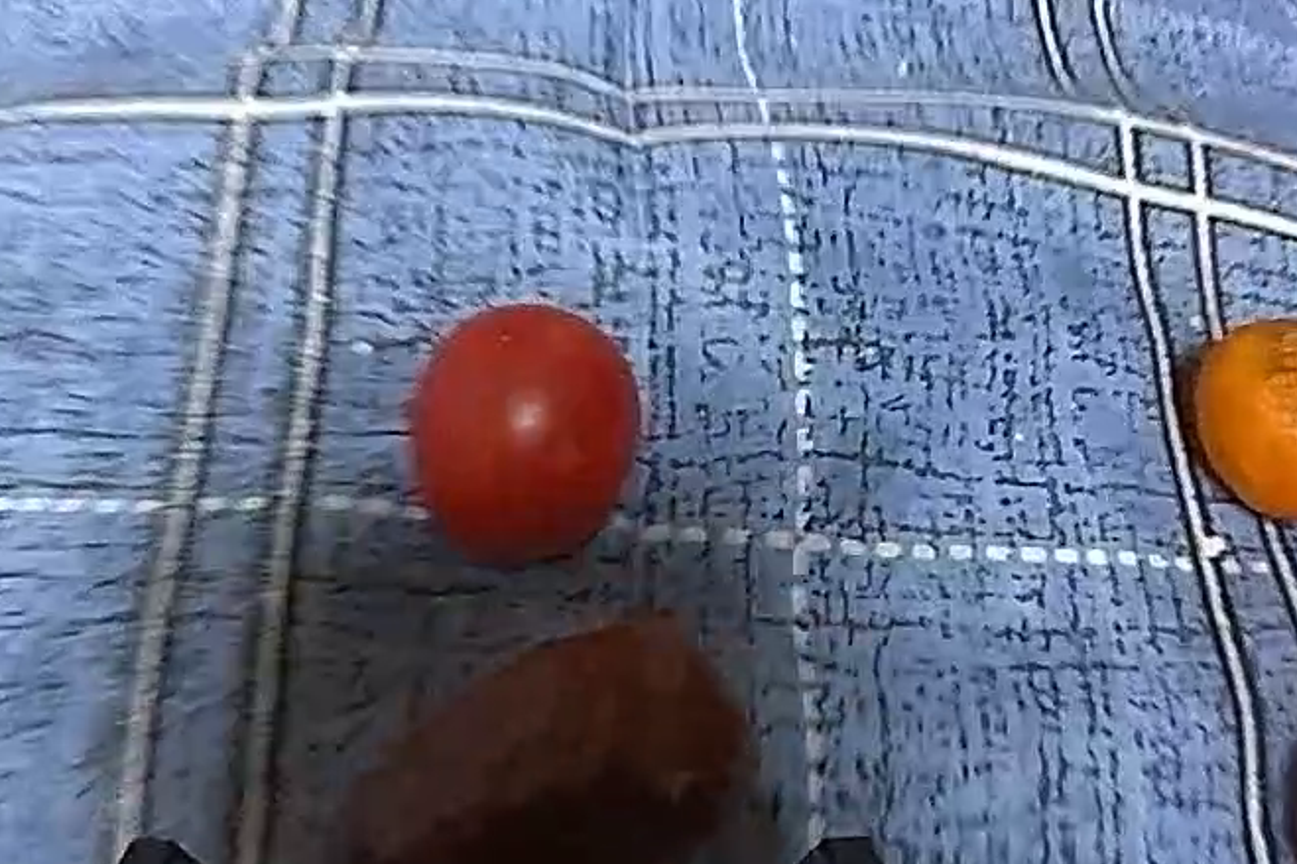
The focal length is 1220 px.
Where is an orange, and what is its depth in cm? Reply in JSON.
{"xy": [1284, 402], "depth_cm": 15.4}
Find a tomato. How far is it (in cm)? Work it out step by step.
Position in the image: (518, 420)
Opposite edges: (524, 306), (524, 561)
Size in the image = 561 - 306 = 255 px
Real size ≈ 3.2 cm
Depth = focal length * real size / size in the image = 1220 * 3.2 / 255 = 15.3 cm
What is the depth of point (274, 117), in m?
0.194
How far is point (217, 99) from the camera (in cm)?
19.6
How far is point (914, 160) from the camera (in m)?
0.186
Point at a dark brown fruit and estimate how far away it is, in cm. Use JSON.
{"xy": [583, 766], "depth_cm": 12.1}
